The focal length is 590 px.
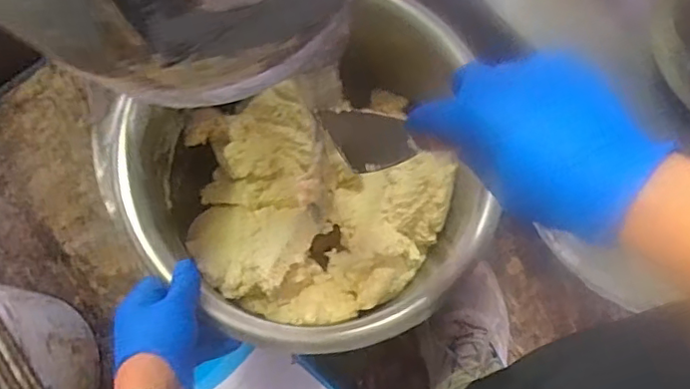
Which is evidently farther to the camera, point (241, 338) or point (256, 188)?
point (256, 188)

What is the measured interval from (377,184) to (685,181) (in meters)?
0.432

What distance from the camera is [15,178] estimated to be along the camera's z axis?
0.856 meters

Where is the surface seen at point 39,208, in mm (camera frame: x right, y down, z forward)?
(-438, 21, 839)

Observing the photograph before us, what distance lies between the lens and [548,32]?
0.705 meters

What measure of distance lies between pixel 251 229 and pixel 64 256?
0.343 meters

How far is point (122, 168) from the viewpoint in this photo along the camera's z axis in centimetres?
51.1

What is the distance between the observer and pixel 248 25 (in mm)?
224

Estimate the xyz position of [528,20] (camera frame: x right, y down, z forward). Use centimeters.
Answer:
(22.3, -21.1, 71.1)

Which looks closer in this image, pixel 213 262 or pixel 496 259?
pixel 213 262

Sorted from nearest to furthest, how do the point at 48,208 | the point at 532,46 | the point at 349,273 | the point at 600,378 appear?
the point at 600,378 → the point at 349,273 → the point at 532,46 → the point at 48,208

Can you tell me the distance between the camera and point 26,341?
616mm

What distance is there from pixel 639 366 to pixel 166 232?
440mm

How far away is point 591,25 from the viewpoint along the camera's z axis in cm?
68.0

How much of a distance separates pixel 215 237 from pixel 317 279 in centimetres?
12.7

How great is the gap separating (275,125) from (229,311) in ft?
0.804

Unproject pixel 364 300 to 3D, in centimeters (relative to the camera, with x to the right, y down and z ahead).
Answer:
(2.0, 10.9, 60.4)

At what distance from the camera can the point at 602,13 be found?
66.9cm

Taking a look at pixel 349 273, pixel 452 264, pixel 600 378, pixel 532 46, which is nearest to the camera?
pixel 600 378

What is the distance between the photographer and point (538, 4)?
2.300 ft

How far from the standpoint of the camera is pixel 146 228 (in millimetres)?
512

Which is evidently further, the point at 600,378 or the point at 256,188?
the point at 256,188

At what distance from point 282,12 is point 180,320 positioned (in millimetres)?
303
